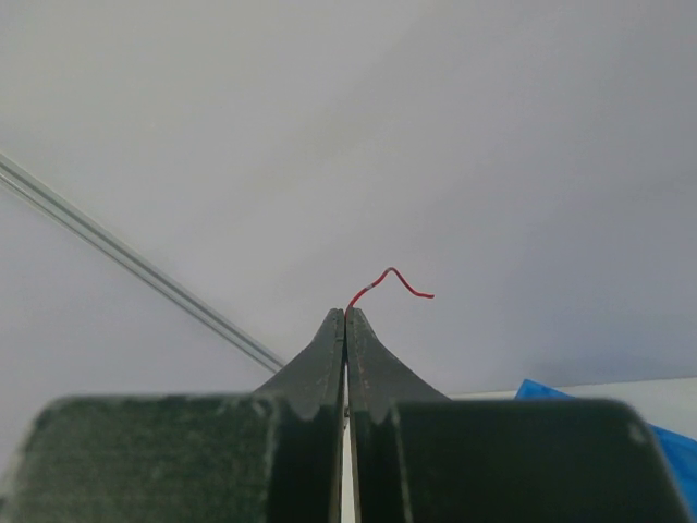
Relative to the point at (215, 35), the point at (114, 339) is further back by 0.352 m.
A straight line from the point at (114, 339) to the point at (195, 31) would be 0.578 m long.
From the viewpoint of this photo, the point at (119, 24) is 0.449 m away.
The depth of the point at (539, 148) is 0.394 m.
